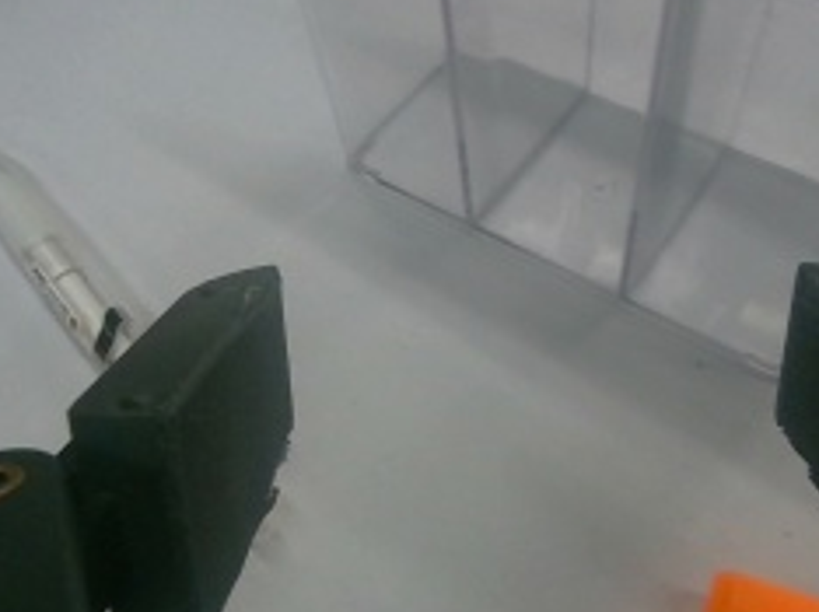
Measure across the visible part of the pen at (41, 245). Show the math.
Real span ~ 1.6 cm
Edges: (17, 264), (70, 224)
Apparent span = sqrt((70 - 17)**2 + (264 - 224)**2) = 66 px
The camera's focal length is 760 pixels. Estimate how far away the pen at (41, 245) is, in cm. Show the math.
Depth = focal length * real span / apparent span = 760 * 1.6 / 66 = 18.4 cm
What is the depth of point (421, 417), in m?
0.163
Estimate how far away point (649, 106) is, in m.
0.125
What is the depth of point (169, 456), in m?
0.068
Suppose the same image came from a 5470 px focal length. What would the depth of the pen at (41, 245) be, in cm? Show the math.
Depth = focal length * real span / apparent span = 5470 * 1.6 / 66 = 132.6 cm
